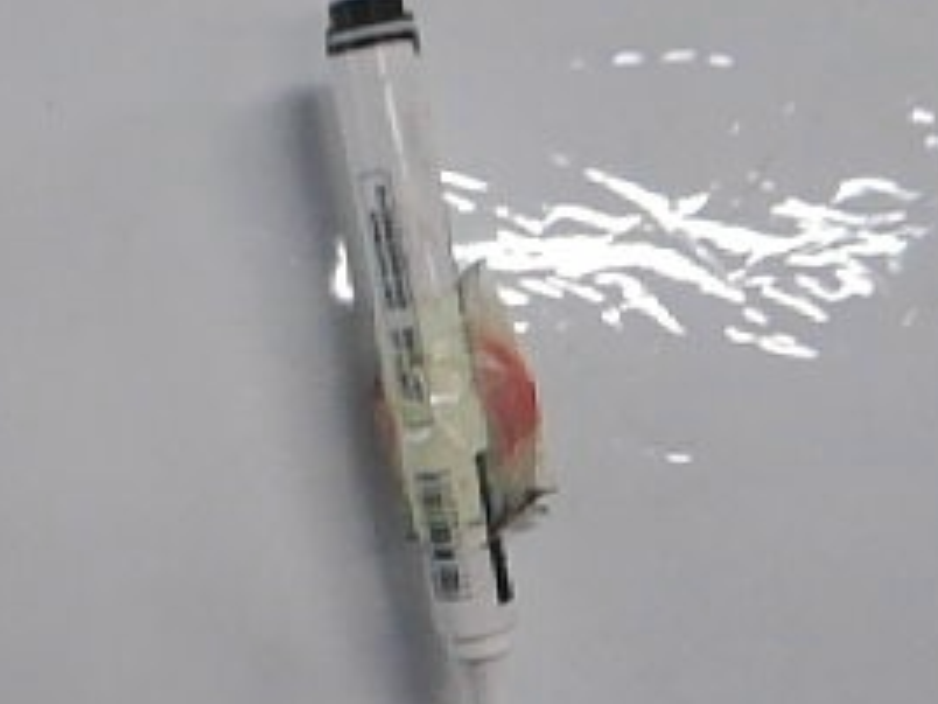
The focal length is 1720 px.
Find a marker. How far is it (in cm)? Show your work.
Pixel: (400, 222)
Edge pixels: (382, 386), (475, 370)
Size in the image = sqrt((475 - 382)^2 + (386 - 370)^2) = 94 px
Real size ≈ 1.6 cm
Distance from the camera = focal length * real size / size in the image = 1720 * 1.6 / 94 = 29.3 cm
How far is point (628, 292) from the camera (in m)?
0.32
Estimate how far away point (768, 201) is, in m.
0.32
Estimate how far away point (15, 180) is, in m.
0.31
